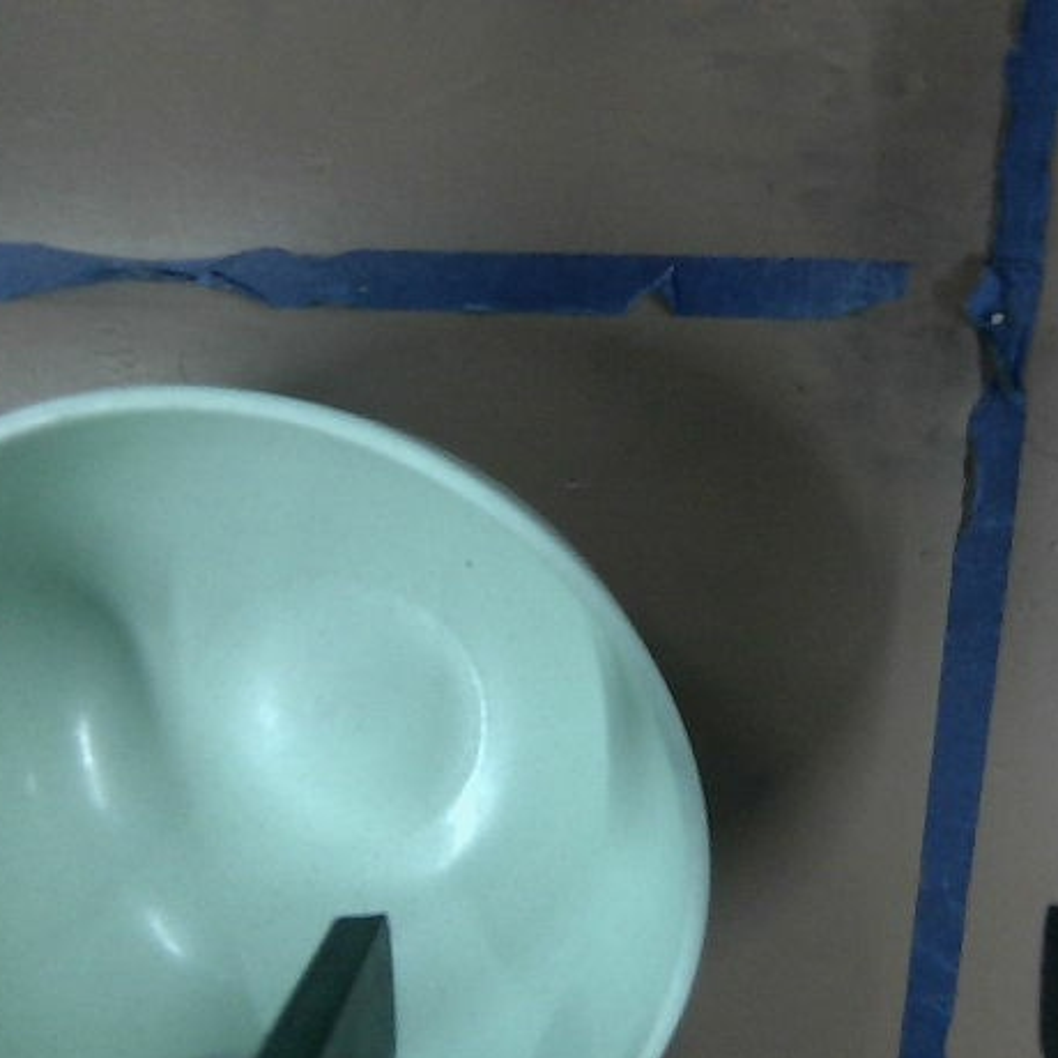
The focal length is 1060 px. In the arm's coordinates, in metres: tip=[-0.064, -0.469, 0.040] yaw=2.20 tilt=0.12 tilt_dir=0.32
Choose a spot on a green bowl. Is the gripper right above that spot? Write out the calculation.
Green bowl: pixel (240, 762)
Where the gripper would land: (705, 806)
Gap right in the image ~ -0.088 m
Gap up in the image ~ 0.011 m
Image right, in the arm's axes = (cos(yaw), sin(yaw)) = (cos(2.20), sin(2.20)) = (-0.589, 0.808)
Image up, in the arm's axes = (-sin(yaw), cos(yaw)) = (-0.808, -0.589)
Move = gap right * image right + gap up * image up = -0.088 * (-0.589, 0.808) + 0.011 * (-0.808, -0.589) = (0.043, -0.078) m
Target = tip + move = (-0.064, -0.469) + (0.043, -0.078) = (-0.021, -0.547) m
Distance to move = sqrt(0.043**2 + (-0.078)**2) = 0.089 m
Lined up (within 0.02 m)? 0.089 >= 0.02, so no
